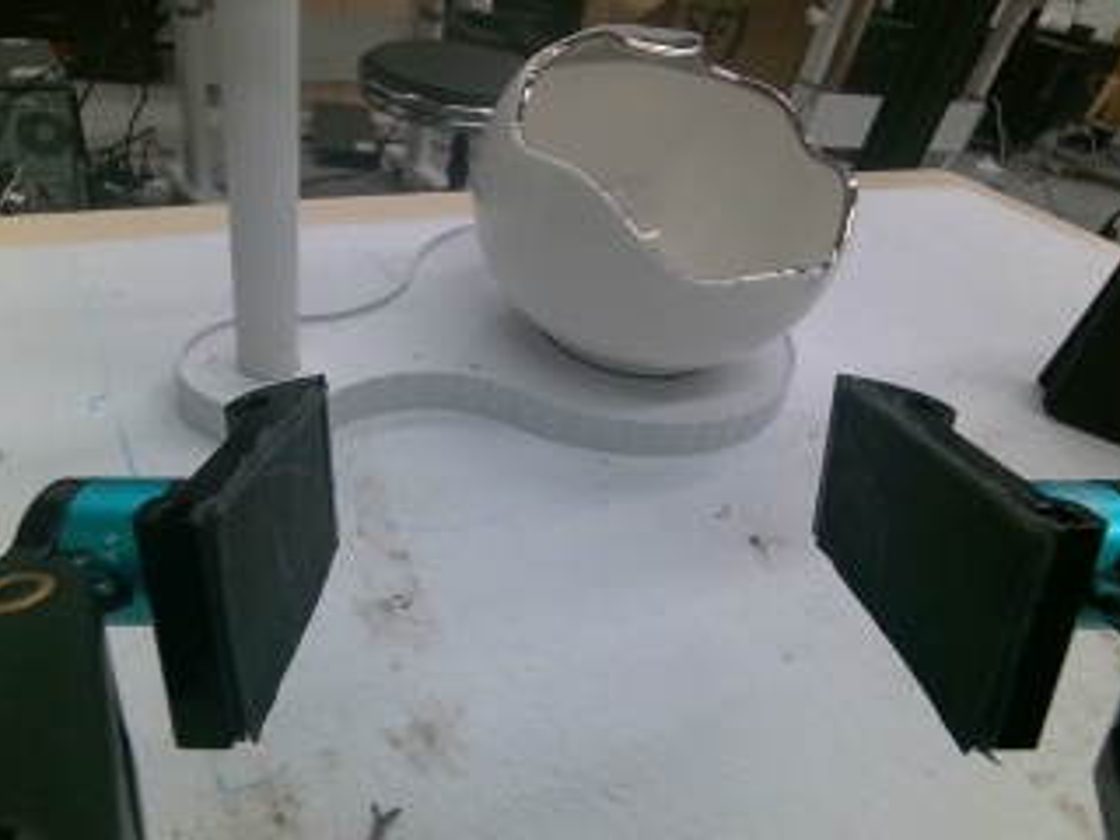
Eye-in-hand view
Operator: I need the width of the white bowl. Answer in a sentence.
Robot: The physical width of the white bowl comes out to 4.8 in.
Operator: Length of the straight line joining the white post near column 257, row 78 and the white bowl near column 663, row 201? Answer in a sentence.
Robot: Taking depth into account, the white post near column 257, row 78 and the white bowl near column 663, row 201 are 7.4 in apart.
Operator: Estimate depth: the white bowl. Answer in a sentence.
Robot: The distance between the lens and the white bowl is 13.1 in.
